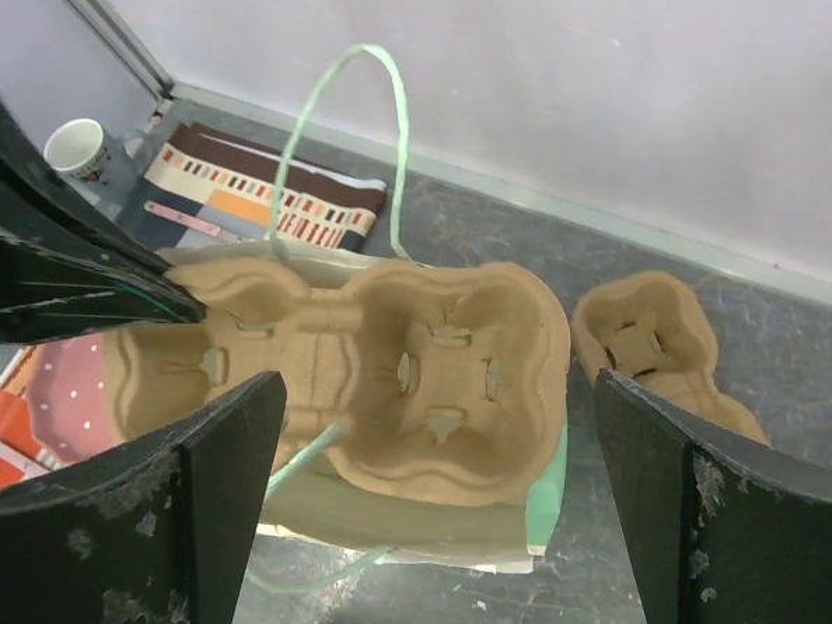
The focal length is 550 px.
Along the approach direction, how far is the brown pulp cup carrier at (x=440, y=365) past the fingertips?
about 3.0 in
